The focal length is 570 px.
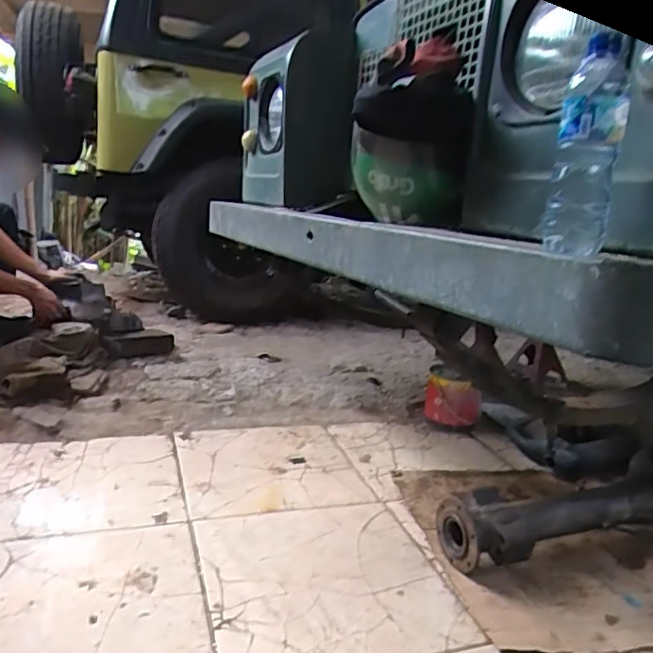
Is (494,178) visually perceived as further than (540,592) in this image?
No

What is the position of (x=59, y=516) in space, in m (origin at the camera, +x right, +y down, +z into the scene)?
(-0.494, 0.352, 1.061)

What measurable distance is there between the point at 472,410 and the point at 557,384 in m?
0.74

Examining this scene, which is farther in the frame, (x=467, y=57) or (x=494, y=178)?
(x=467, y=57)

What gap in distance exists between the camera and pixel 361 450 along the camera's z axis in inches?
56.98

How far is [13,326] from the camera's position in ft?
6.31

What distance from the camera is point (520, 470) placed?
1406 mm

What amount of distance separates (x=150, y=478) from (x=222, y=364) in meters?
0.83

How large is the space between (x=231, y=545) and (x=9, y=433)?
2.243 ft

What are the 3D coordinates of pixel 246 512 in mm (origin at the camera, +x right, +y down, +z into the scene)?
(-155, 363, 1115)

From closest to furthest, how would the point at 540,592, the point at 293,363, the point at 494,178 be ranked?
the point at 494,178, the point at 540,592, the point at 293,363

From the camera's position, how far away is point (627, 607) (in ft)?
3.15

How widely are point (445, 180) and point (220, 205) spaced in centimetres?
97.9

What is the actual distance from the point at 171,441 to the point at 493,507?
0.77m

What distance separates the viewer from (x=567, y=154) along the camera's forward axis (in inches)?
24.99

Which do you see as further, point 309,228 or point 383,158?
point 309,228

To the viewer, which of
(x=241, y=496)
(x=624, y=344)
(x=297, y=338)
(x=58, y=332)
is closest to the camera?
(x=624, y=344)

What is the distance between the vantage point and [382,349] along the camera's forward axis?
7.959 feet

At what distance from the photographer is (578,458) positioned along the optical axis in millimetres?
1405

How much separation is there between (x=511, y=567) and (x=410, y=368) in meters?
1.28

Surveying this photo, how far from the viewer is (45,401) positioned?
1.51m

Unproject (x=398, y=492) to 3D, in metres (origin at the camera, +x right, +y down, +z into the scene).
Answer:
(0.159, 0.365, 1.262)

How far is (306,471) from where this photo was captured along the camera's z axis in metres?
1.32
